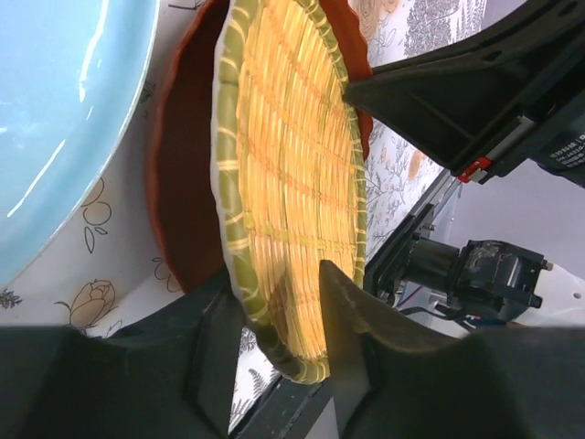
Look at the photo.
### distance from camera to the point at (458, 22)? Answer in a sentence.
The point at (458, 22) sits about 0.405m away.

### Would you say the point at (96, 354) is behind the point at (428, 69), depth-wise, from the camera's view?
nope

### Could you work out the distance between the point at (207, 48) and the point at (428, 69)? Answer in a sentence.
They're about 0.125m apart.

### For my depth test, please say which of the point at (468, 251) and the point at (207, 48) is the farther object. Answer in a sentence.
The point at (468, 251) is deeper.

